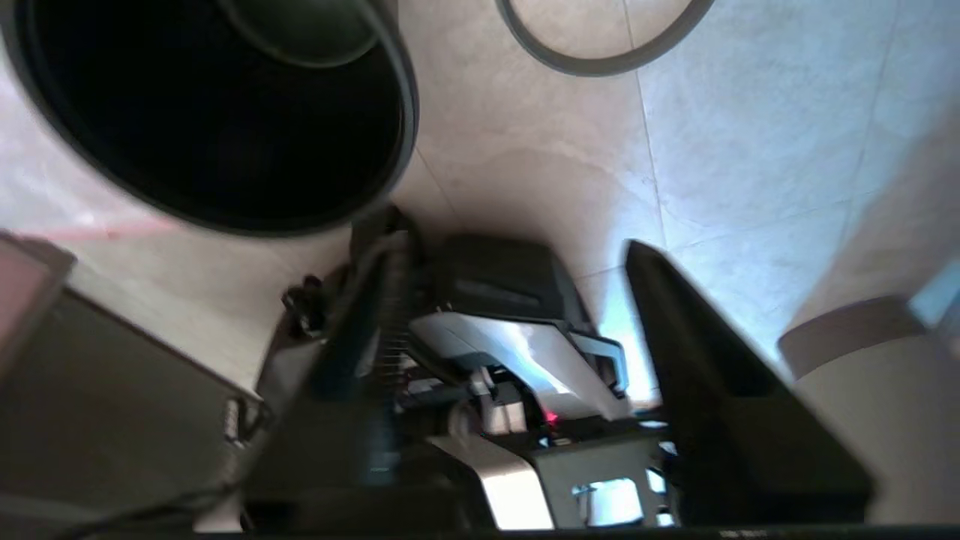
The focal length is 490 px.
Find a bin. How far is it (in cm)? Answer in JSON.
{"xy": [226, 112], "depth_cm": 47.5}
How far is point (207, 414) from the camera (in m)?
1.096
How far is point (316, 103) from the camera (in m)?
0.551
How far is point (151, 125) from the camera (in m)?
0.402
